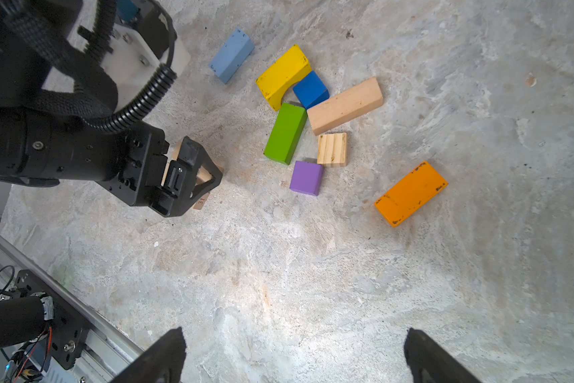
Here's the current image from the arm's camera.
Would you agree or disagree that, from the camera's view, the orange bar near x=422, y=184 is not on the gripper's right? disagree
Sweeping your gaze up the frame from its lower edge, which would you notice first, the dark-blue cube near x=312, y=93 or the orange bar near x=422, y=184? the orange bar
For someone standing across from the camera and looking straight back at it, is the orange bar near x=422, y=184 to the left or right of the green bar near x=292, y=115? left
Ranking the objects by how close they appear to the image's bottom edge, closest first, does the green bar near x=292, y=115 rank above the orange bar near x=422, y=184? no
